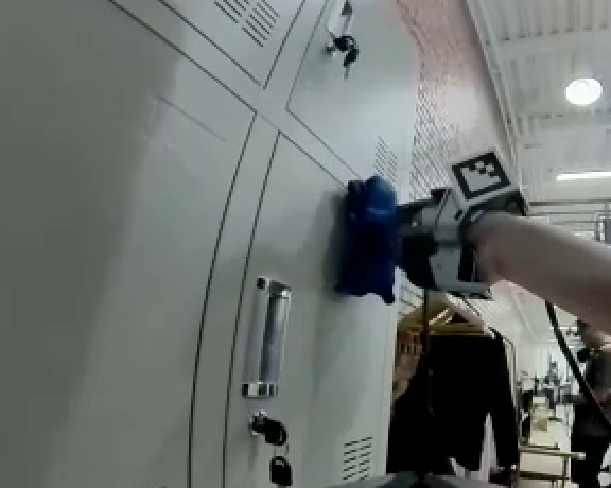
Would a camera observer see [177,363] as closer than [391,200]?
Yes

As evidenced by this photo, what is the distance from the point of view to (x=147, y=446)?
0.194 metres

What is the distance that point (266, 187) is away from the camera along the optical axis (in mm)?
318

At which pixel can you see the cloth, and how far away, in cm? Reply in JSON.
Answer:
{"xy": [370, 238], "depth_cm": 36.8}

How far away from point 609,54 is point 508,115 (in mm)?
1746

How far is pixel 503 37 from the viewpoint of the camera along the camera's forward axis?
11.703ft

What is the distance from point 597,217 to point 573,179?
811 millimetres

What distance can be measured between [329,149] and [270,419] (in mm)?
307

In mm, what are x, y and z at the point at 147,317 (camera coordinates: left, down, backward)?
(109, 45, -219)

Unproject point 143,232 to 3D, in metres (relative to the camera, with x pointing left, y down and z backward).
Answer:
(0.111, -0.011, -0.228)

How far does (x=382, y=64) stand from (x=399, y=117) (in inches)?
3.84

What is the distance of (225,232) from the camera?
27.8 centimetres

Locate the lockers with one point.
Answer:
(58, 274)

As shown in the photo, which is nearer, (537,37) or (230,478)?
(230,478)

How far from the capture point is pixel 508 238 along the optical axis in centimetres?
28.2

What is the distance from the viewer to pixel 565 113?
3.738 m

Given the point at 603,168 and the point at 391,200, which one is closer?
the point at 391,200

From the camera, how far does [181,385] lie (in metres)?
0.225

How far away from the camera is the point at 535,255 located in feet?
0.854
